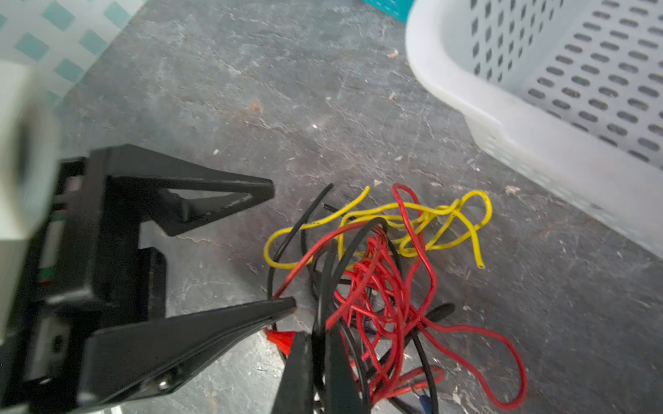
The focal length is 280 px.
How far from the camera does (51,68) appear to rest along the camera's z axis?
42.1 cm

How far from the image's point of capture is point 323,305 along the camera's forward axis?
9.6 centimetres

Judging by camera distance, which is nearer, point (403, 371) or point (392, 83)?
point (403, 371)

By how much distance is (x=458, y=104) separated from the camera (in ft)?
0.350

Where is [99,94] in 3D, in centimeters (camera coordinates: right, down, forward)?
(-32.7, -14.8, 36.5)

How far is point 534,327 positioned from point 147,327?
200 millimetres

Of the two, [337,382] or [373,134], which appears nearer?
[337,382]

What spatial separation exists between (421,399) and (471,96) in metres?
0.163

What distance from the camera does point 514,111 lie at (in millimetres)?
98

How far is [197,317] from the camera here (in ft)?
0.375

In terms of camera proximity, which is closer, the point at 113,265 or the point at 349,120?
the point at 113,265

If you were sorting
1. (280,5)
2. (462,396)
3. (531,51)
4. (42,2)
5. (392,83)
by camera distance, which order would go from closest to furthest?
(462,396) < (531,51) < (392,83) < (280,5) < (42,2)

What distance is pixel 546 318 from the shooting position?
0.169 m

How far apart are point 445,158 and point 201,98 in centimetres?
26.2

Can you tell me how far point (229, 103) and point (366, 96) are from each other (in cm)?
14.8

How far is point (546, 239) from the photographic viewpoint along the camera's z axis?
6.97 inches

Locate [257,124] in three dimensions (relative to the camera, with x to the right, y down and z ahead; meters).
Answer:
(-0.074, -0.077, 0.267)

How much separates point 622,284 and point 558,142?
0.127 meters

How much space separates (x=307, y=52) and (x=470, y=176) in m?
0.189

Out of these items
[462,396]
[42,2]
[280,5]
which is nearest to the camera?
[462,396]

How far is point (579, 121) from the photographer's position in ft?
0.593

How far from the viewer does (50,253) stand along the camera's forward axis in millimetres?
108

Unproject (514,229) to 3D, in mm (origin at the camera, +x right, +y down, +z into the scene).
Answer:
(116, 13, 183)
